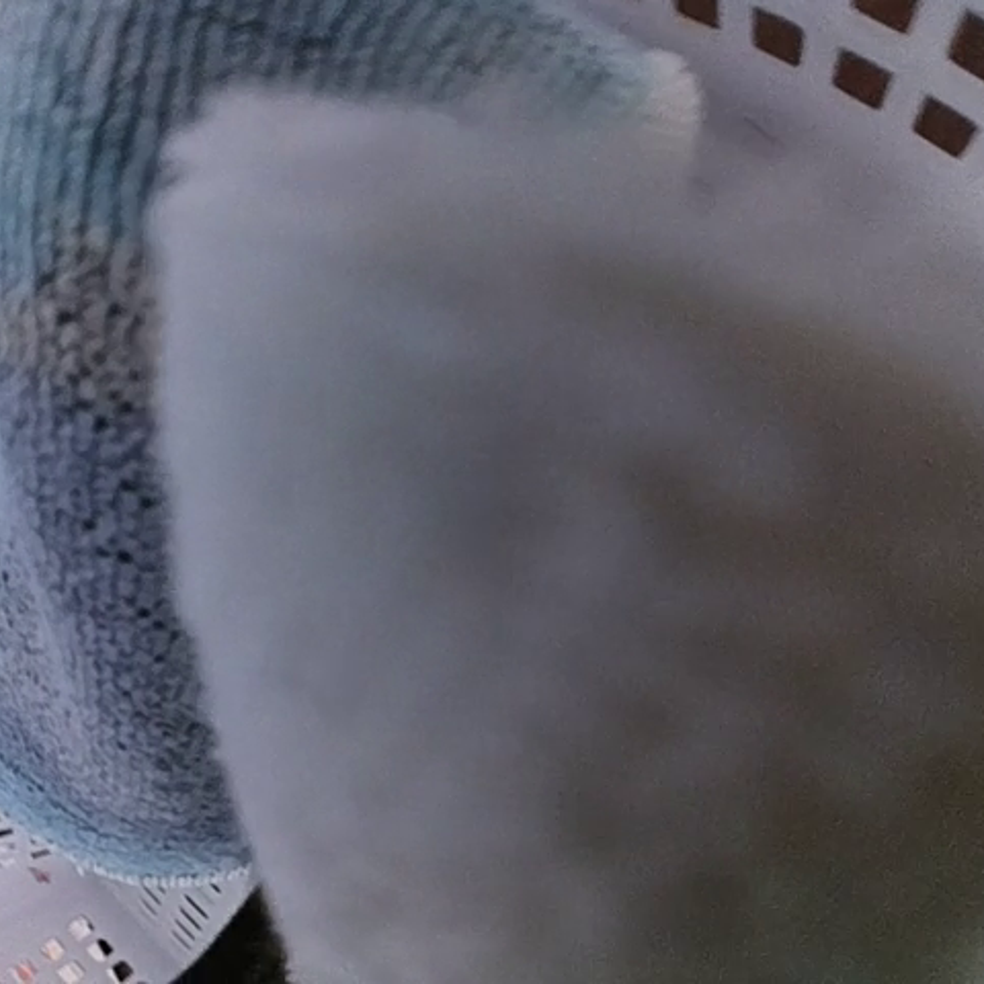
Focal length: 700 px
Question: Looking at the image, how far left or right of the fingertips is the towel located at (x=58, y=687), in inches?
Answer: 2.0 to the left

